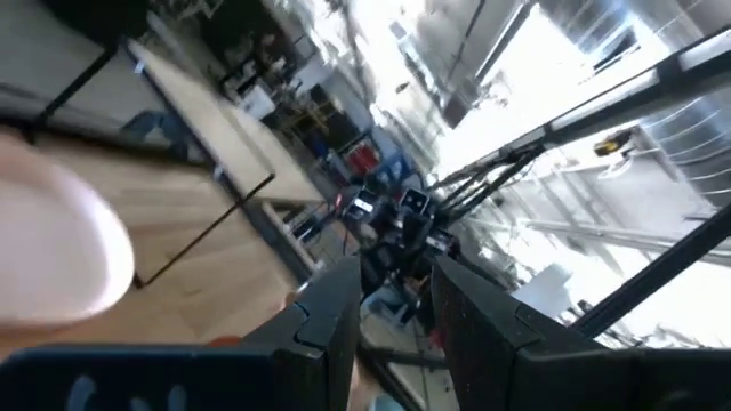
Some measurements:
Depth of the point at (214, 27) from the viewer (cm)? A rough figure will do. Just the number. 506
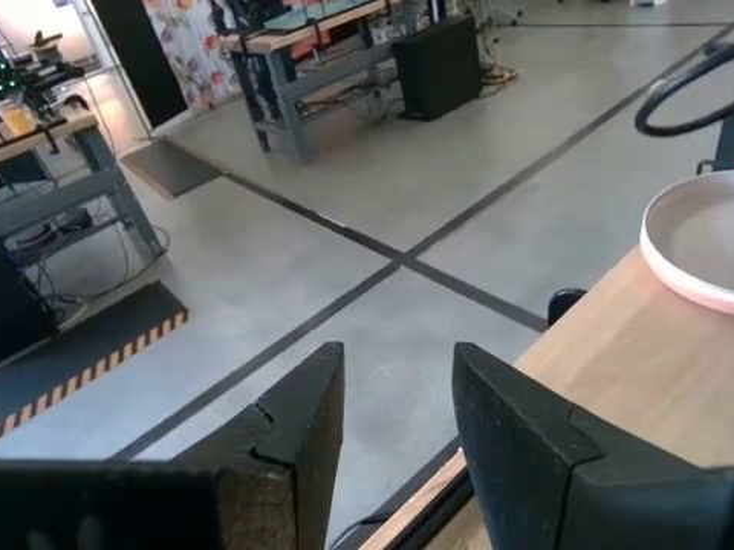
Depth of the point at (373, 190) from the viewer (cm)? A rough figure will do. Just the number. 305
